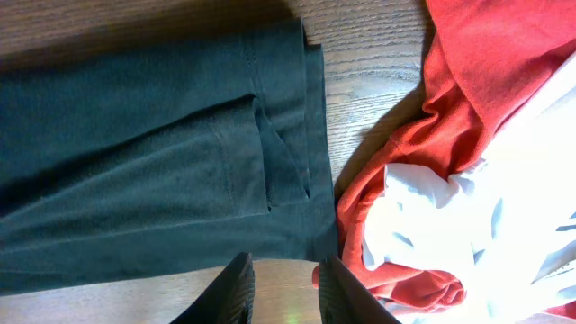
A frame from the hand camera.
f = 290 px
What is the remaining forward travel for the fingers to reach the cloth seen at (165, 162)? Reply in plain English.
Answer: The cloth seen at (165, 162) lies ahead of the gripper tips, along the gripper axis, by 3.2 inches.
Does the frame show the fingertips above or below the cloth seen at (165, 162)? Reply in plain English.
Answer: The fingertips appear below the cloth seen at (165, 162) in the frame.
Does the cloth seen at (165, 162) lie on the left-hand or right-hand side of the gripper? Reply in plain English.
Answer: From the hand's current position, the cloth seen at (165, 162) is to the left.
